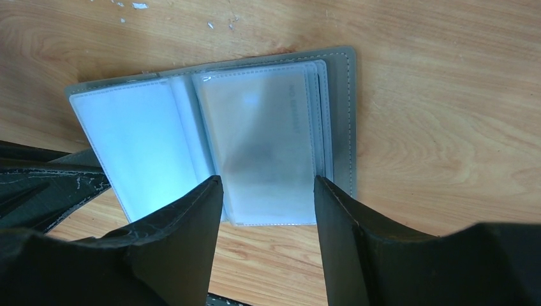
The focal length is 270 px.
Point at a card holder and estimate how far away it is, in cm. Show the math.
Position in the image: (171, 134)
Edge pixels: (101, 162), (354, 132)
Apparent span = sqrt((354 - 101)^2 + (162 - 132)^2) = 255 px
Physical span: about 14.4 cm
Distance from the camera = focal length * physical span / apparent span = 270 * 14.4 / 255 = 15.2 cm
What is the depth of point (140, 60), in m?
0.15
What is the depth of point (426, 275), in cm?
4.7
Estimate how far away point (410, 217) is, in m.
0.17
